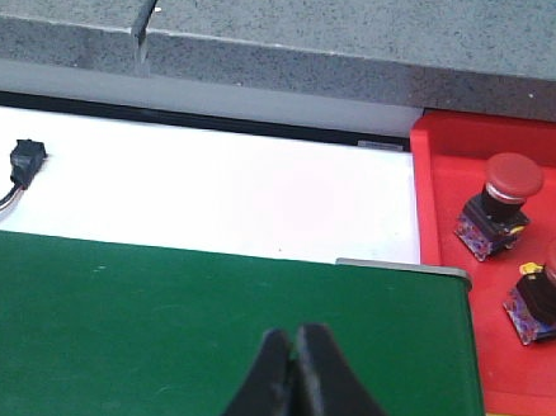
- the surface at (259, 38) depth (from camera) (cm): 46
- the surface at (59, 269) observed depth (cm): 35
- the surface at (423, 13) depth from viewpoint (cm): 49
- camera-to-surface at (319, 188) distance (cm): 49
